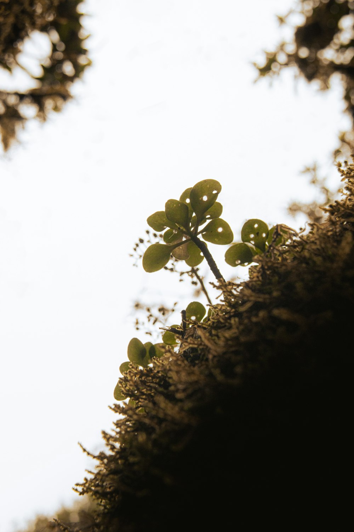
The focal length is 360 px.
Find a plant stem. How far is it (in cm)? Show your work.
Pixel: (207, 257)
Endpoints: (191, 234), (224, 282)
Span in pixels = √((224 - 191)² + (282 - 234)²) = 58 px
Real span ≈ 3.2 cm
Distance = focal length × real span / span in pixels = 360 × 3.2 / 58 = 19.9 cm
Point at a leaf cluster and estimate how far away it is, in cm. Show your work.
Pixel: (187, 227)
Endpoints: (146, 271), (220, 184)
Span in pixels = √((220 - 146)² + (271 - 184)²) = 114 px
Real span ≈ 6.6 cm
Distance = focal length × real span / span in pixels = 360 × 6.6 / 114 = 20.8 cm
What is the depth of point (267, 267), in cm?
14.6
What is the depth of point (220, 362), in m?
0.127
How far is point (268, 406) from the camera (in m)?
0.108
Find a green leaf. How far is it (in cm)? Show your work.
Pixel: (204, 195)
Endpoints: (195, 213), (213, 179)
Span in pixels = √((213 - 195)² + (213 - 179)²) = 38 px
Real span ≈ 2.1 cm
Distance = focal length × real span / span in pixels = 360 × 2.1 / 38 = 19.9 cm
